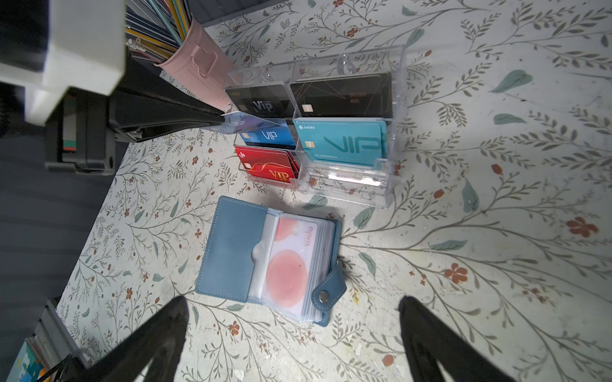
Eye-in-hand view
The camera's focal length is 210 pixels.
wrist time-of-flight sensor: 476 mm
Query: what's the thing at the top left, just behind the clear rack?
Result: it's a pink container with a bunch of thin items sticking out of it.
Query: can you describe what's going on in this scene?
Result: a robot gripper is reaching in over a surface covered in a floral print with leaves and small reddish flowers. there's a clear plastic rack holding black, blue, teal and red cards, and an open blue-grey card wallet lies near it. a pink container with a bunch of thin items in it stands at the top left.
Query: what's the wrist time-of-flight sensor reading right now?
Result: 476 mm
Query: How far back from the lens is the spot at 302,54? Answer in a sentence.
Result: The distance between the camera and the spot at 302,54 comes out to 357 millimetres.
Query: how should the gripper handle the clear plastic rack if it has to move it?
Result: gently, keeping it upright
Query: What is the distance between the camera and the blue-grey folding card holder at 231,252? Answer in a sentence.
Result: The distance between the camera and the blue-grey folding card holder at 231,252 comes out to 245 millimetres.
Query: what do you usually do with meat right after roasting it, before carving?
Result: let it rest
